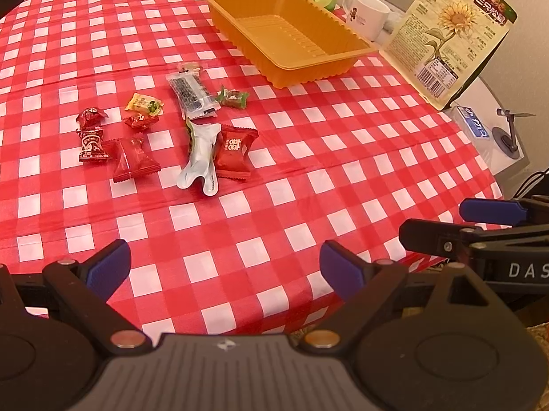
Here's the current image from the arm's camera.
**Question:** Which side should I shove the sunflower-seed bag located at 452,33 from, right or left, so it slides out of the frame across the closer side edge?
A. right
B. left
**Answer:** B. left

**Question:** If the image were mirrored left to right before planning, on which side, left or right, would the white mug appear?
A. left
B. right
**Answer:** A. left

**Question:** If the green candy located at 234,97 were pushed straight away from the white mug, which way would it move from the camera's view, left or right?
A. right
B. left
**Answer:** B. left

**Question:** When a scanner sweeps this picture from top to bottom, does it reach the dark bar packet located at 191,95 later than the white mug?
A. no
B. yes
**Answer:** B. yes

